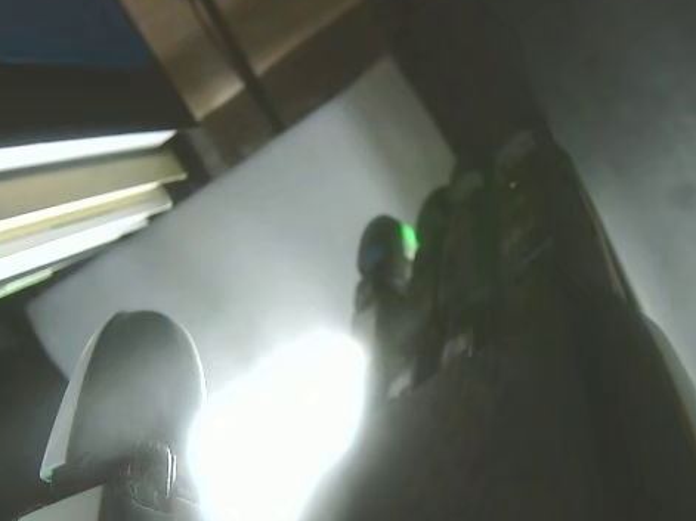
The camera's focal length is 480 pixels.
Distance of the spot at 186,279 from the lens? 0.519 m
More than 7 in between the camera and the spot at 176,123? Yes
